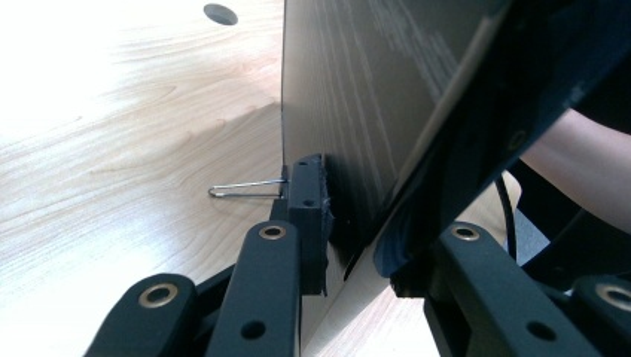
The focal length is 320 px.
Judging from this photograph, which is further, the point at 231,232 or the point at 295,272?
the point at 231,232

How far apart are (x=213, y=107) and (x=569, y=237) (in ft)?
1.660

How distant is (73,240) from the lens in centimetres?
23.6

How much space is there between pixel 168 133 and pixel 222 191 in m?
0.082

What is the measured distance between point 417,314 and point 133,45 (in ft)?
1.399

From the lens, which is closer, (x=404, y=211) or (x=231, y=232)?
(x=404, y=211)

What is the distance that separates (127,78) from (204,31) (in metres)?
0.140

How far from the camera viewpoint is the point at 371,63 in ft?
0.237

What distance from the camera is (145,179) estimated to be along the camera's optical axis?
0.285 metres

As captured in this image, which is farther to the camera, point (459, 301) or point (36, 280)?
point (36, 280)

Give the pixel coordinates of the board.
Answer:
[357,95]

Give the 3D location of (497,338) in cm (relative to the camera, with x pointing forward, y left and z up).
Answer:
(5.1, -2.9, -2.6)

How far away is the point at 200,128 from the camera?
34.1 centimetres

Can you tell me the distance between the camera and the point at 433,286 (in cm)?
7.8

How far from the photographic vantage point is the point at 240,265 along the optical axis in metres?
0.066

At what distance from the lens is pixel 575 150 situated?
1.230ft

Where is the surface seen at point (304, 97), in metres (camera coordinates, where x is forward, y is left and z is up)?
(0.195, 0.007, 0.049)

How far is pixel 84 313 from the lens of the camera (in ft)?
0.708
